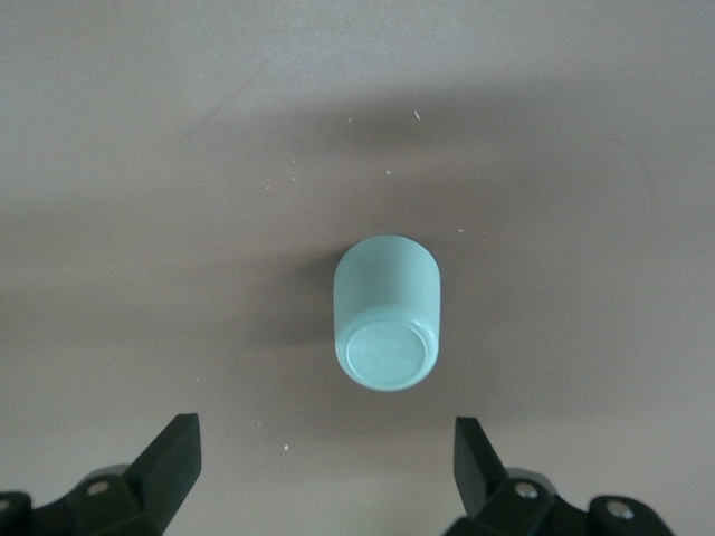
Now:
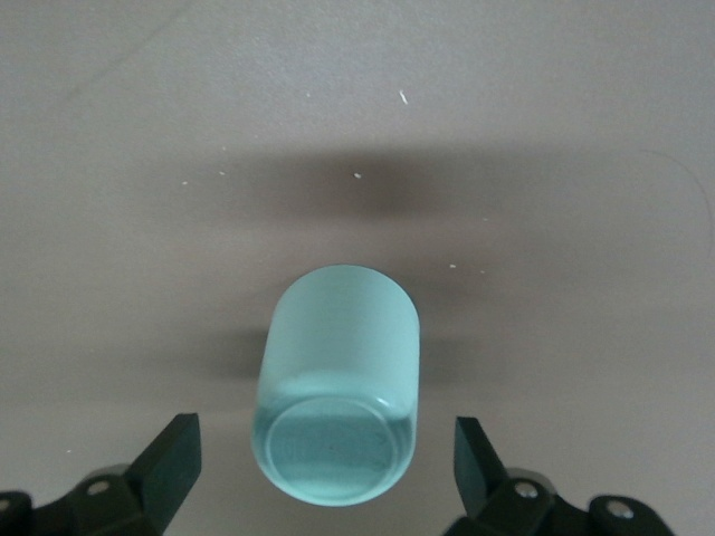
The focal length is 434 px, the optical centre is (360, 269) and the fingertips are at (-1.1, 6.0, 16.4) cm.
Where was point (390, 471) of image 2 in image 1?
[423, 366]
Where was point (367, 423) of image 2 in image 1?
[408, 336]
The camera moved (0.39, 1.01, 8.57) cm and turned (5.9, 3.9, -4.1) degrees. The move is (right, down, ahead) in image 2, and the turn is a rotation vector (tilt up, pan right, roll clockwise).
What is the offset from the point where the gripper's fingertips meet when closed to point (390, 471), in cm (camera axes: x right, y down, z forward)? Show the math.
Match in image 1: (423, 366)
Lens distortion: small
Corrected for the turn = (423, 366) rotated by (-5.9, -3.9, 4.1) degrees = (386, 417)
Parallax in y = 417 - 471 = -54 px
Pixels from centre = 417 - 269 = 148 px
Depth = (focal length * move down - pixels from centre * move ahead) / parallax = (434 * 1.01 - 148 * 8.57) / (-54) = (438.34 - 1268.36) / (-54) = -830.02 / (-54) = 15.4 cm
Right of the camera = (x - centre x) * depth / focal length = (390 - 360) * 15.4 / 434 = 1.1 cm
Down from the camera = (y - centre y) * depth / focal length = (471 - 269) * 15.4 / 434 = 7.2 cm
From the fingertips = (right, down, depth) - fingertips = (1.1, 7.2, 15.4) - (-1.1, 6.0, 16.4) = (2.2, 1.2, -1.0) cm
Would the fingertips close on that exact spot? maybe
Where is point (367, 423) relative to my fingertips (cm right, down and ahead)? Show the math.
Match in image 1: (408, 336)
Lens distortion: small
Corrected for the turn = (408, 336) rotated by (-5.9, -3.9, 4.1) degrees = (372, 384)
Parallax in y = 384 - 423 = -39 px
Pixels from centre = 384 - 269 = 115 px
Depth = (focal length * move down - pixels from centre * move ahead) / parallax = (434 * 1.01 - 115 * 8.57) / (-39) = (438.34 - 985.55) / (-39) = -547.21 / (-39) = 14.0 cm
Right of the camera = (x - centre x) * depth / focal length = (367 - 360) * 14.0 / 434 = 0.2 cm
Down from the camera = (y - centre y) * depth / focal length = (423 - 269) * 14.0 / 434 = 5.0 cm
From the fingertips = (right, down, depth) - fingertips = (0.2, 5.0, 14.0) - (-1.1, 6.0, 16.4) = (1.3, -1.0, -2.4) cm
Would the fingertips close on that exact spot? maybe
